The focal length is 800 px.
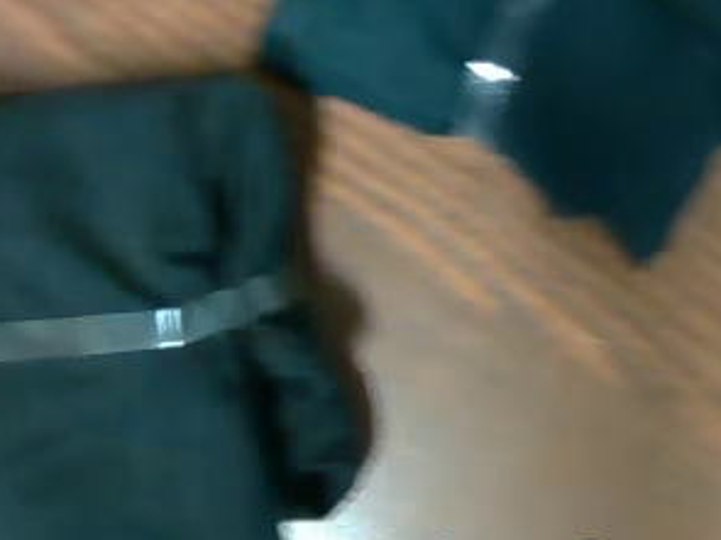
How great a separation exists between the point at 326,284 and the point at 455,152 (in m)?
0.07

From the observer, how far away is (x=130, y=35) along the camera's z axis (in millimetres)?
331

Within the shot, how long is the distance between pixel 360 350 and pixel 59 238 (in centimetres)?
11.1

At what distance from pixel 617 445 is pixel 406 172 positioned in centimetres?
13.7

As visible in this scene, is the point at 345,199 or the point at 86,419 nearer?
the point at 86,419

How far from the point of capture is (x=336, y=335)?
31.4 cm

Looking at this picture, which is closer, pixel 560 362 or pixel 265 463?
pixel 265 463

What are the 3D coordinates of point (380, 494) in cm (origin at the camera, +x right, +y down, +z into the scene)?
(0.8, 8.7, 30.8)

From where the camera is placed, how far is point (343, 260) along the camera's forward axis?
317 mm

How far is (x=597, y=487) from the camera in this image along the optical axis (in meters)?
0.30

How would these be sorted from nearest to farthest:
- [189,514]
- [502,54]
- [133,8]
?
1. [189,514]
2. [502,54]
3. [133,8]

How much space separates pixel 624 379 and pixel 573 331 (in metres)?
0.03

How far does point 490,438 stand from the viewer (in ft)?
1.00

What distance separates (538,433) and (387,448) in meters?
0.06

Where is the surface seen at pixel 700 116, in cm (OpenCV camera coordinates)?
(12.7, -5.8, 28.4)

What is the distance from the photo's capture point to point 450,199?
1.032 ft

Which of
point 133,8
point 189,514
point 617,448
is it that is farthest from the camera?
point 133,8

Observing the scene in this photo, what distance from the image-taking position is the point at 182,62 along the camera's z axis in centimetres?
32.8

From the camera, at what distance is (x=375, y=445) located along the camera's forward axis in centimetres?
31.0

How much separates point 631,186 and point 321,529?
17.7 cm

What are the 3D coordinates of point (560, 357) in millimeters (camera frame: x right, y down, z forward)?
(80, 35, 306)

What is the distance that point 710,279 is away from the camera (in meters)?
0.30
